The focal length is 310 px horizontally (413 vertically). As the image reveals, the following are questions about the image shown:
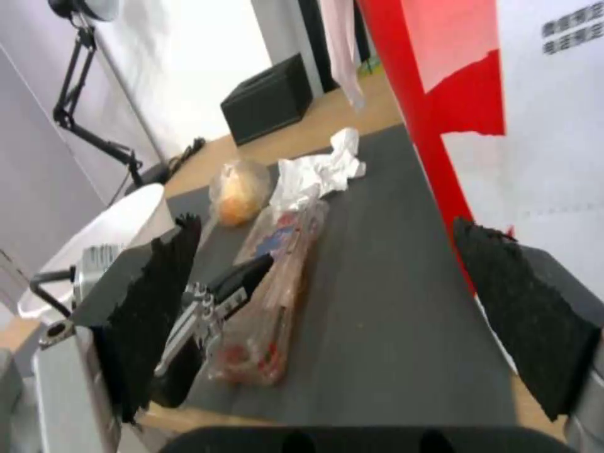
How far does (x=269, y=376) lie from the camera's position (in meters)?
0.284

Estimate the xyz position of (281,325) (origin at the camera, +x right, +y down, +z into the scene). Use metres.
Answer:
(-0.021, 0.072, 0.298)

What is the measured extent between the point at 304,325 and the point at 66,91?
3.142 ft

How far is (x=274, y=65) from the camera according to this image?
2.812 feet

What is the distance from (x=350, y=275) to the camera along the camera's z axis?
33.8cm

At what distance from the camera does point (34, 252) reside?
103.2 centimetres

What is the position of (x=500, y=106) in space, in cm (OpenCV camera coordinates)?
(10.0, -4.6, 15.4)

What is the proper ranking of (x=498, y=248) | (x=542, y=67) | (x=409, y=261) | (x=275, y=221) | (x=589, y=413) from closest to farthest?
1. (x=589, y=413)
2. (x=498, y=248)
3. (x=542, y=67)
4. (x=409, y=261)
5. (x=275, y=221)

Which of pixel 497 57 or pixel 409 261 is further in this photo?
pixel 409 261

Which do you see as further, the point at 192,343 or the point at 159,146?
the point at 159,146

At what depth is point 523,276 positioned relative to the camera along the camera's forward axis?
0.086 meters

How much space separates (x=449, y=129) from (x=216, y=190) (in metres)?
0.421

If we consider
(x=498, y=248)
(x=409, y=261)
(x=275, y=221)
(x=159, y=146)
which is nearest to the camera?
(x=498, y=248)

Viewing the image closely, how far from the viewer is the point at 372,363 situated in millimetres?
263

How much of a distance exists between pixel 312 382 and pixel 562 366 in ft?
0.733

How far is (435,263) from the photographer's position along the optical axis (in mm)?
301

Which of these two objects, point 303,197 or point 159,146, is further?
point 159,146

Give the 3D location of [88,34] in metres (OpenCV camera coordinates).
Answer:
(-0.558, -0.375, 0.786)

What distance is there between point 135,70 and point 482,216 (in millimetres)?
1132

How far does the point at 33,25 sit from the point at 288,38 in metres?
0.848

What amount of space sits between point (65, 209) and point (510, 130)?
4.720ft

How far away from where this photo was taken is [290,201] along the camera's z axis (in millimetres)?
474

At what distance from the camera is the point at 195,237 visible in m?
0.125
